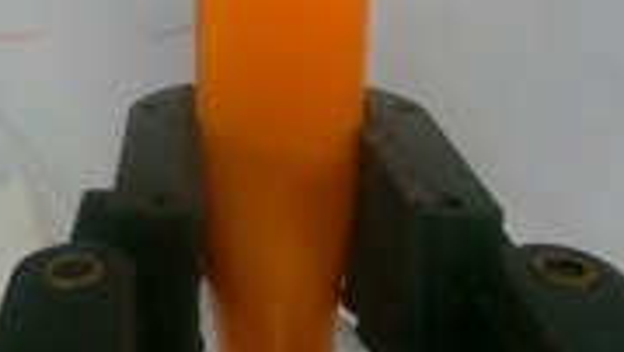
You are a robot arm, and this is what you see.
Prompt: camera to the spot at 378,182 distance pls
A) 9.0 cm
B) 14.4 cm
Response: A

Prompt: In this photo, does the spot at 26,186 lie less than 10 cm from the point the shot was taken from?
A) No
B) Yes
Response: A

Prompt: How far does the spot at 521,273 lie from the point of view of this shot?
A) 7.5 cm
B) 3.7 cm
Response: A

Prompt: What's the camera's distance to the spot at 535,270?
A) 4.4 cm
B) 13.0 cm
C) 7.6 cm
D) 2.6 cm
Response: C

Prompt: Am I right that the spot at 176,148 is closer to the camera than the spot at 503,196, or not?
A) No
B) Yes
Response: B

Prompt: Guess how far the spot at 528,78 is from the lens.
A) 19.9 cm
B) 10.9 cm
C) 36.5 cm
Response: A

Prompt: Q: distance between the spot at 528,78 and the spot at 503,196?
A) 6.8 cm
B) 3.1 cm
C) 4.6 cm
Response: B

